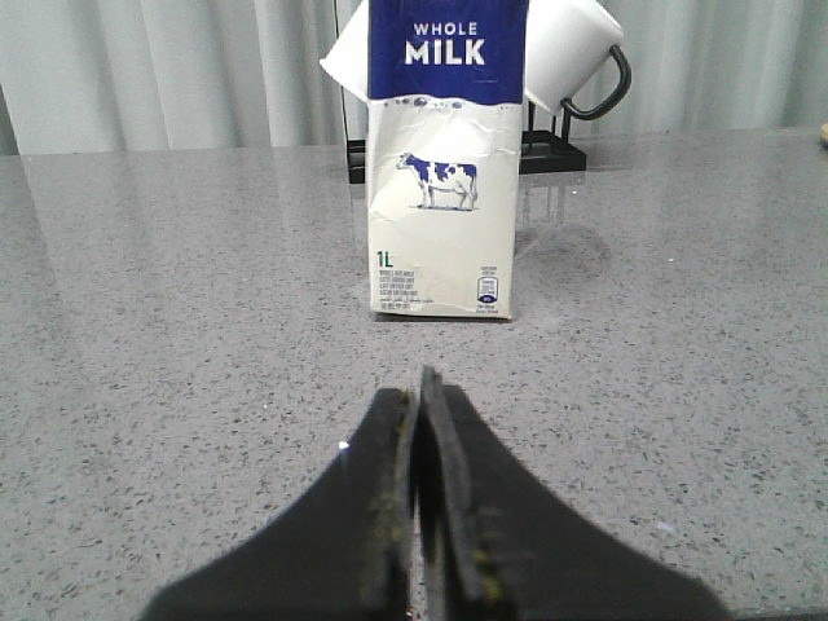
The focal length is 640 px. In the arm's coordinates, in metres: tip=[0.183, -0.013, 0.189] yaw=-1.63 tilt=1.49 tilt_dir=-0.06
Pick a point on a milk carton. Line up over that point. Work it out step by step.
Milk carton: at (444, 57)
Spot straight below the gripper: below the image
Offset right in the image: about 0.016 m
Offset up in the image: about 0.205 m
Image right, in the arm's axes = (cos(yaw), sin(yaw)) = (cos(-1.63), sin(-1.63)) = (-0.059, -0.998)
Image up, in the arm's axes = (-sin(yaw), cos(yaw)) = (0.998, -0.059)
Move = offset right * image right + offset up * image up = 0.016 * (-0.059, -0.998) + 0.205 * (0.998, -0.059) = (0.204, -0.028) m
Target = tip + move = (0.183, -0.013) + (0.204, -0.028) = (0.387, -0.041) m
Distance to move = sqrt(0.204^2 + (-0.028)^2) = 0.206 m
Lined up before the move (within 0.02 m)? 0.206 >= 0.02, so no
